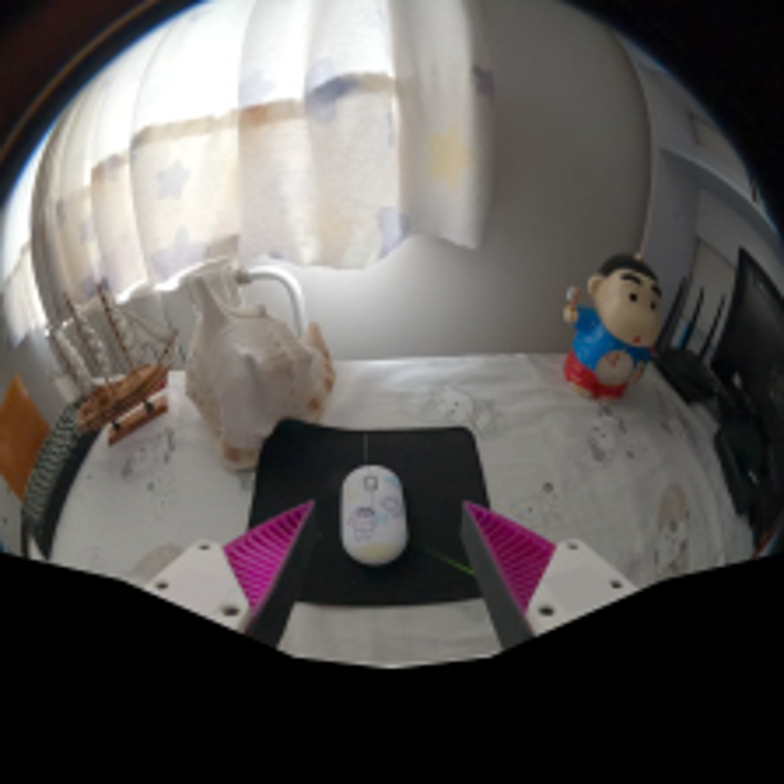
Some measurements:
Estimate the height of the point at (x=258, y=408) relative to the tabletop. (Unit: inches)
Its height is 2.8in.
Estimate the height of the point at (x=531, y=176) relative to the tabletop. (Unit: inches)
It's 11.0in up.
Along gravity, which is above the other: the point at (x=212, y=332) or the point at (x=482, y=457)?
The point at (x=212, y=332) is higher.
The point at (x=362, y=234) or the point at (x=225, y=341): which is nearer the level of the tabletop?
The point at (x=225, y=341) is lower.
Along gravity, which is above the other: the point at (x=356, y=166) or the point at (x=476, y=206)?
The point at (x=356, y=166) is higher.
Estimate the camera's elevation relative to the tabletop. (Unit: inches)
The camera is at 11.3in.
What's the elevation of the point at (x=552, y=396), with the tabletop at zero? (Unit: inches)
It's 0.0in up.
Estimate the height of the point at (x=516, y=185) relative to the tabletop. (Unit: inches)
Its height is 9.9in.
